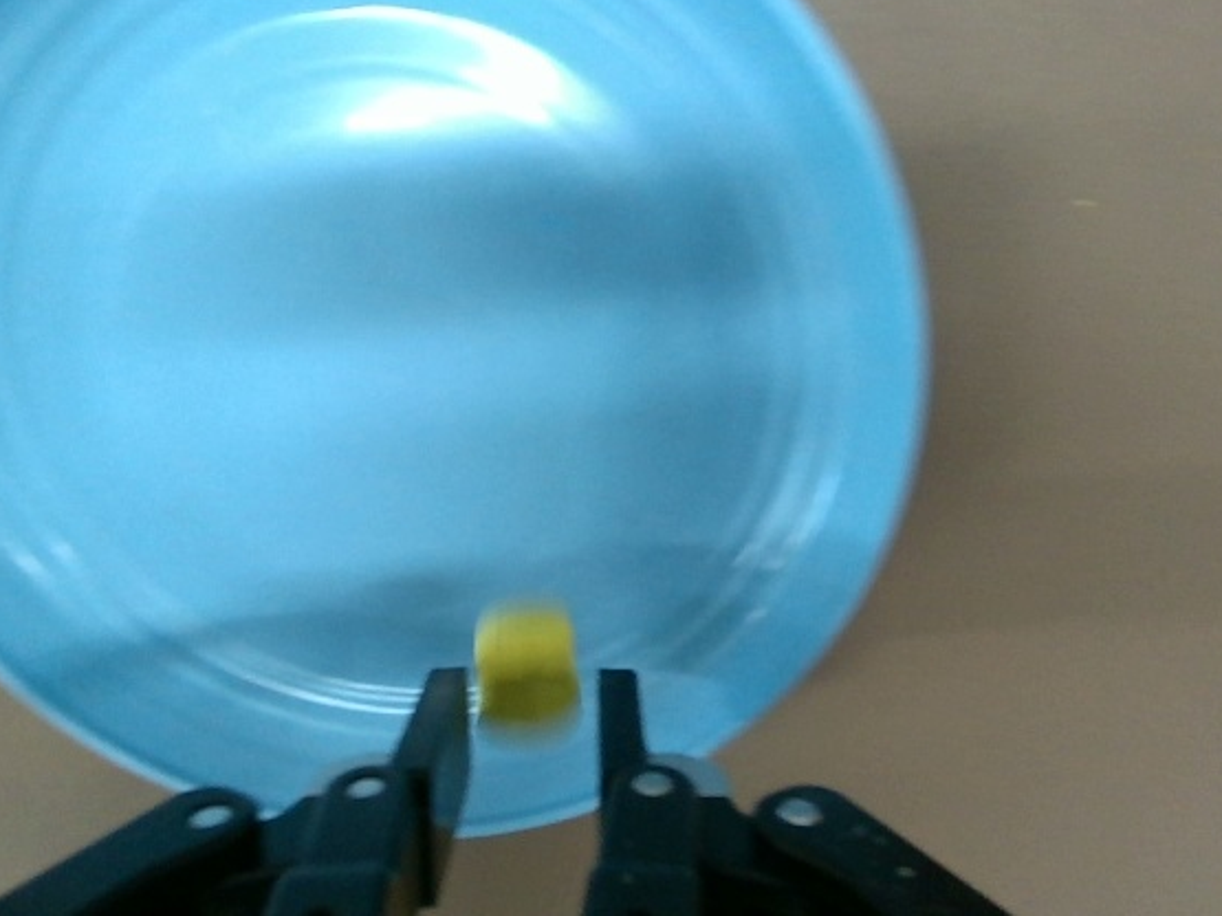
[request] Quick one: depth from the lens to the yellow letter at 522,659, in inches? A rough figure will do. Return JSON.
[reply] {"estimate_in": 6}
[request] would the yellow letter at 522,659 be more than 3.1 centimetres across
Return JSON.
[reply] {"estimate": false}
